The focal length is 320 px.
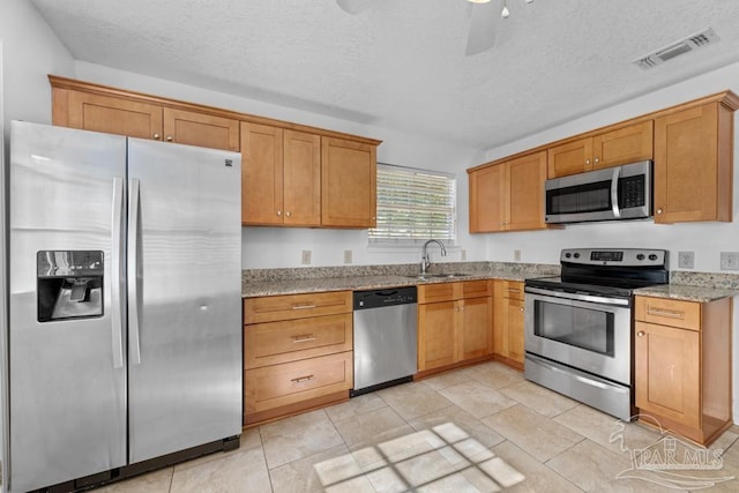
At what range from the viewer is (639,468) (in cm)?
178

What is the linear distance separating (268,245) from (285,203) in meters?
0.47

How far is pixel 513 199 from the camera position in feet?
11.3

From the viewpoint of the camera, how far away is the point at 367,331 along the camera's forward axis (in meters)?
2.62

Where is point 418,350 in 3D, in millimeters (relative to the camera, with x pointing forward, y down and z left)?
(2873, 939, -444)

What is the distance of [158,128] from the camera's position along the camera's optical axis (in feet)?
7.00

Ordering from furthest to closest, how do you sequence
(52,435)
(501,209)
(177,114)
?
(501,209)
(177,114)
(52,435)

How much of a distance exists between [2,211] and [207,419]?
146 centimetres

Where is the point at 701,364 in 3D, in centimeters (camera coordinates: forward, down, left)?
(193, 71, -201)

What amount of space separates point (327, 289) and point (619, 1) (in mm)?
2405

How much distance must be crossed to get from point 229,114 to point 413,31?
1403mm

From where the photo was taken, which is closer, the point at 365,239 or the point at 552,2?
the point at 552,2

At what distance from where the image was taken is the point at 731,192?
2213 mm

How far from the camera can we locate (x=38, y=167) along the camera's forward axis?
1508 mm

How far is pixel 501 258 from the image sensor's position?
400 cm

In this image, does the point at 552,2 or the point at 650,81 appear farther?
the point at 650,81

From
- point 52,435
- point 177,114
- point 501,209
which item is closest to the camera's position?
point 52,435

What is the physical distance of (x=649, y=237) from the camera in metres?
2.62

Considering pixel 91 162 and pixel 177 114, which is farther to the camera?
pixel 177 114

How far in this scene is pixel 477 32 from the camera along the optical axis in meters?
1.57

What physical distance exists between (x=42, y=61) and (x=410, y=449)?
3125mm

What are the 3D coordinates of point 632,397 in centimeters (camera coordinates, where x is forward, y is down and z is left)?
(220, 105, -182)

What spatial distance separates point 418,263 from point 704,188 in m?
2.33
